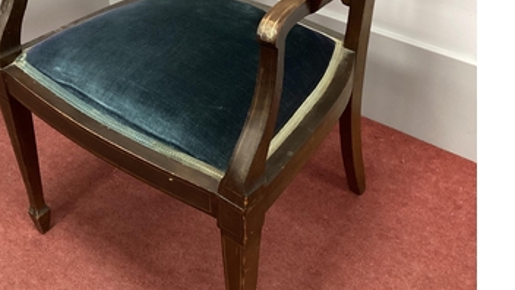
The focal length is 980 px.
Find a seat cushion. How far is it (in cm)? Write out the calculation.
Pixel: (177, 72)
Edges: (16, 63), (326, 75)
Size in the image = sqrt((326 - 16)^2 + (75 - 63)^2) = 310 px
True size ≈ 46.2 cm
Depth = focal length * true size / size in the image = 980 * 46.2 / 310 = 146.1 cm
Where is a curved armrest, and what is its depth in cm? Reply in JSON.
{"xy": [275, 53], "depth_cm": 123.8}
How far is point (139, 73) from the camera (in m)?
1.442
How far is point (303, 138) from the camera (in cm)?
138.7
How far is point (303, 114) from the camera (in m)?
1.415
